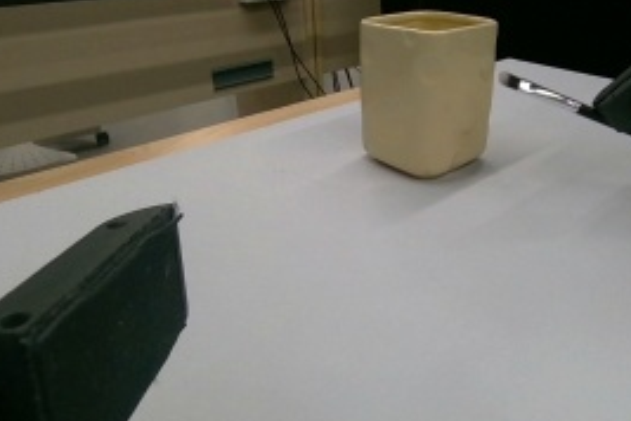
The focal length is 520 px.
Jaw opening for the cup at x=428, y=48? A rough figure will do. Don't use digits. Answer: four inches
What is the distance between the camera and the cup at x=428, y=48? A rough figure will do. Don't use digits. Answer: fourteen inches
